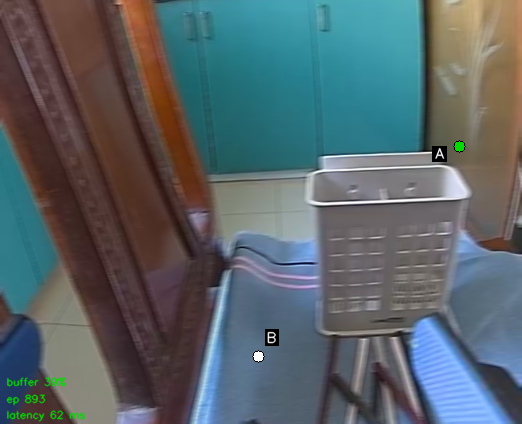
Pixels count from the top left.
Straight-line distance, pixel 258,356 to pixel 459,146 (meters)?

Approx. 1.244 meters

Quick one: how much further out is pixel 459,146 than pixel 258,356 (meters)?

Approx. 0.987 meters

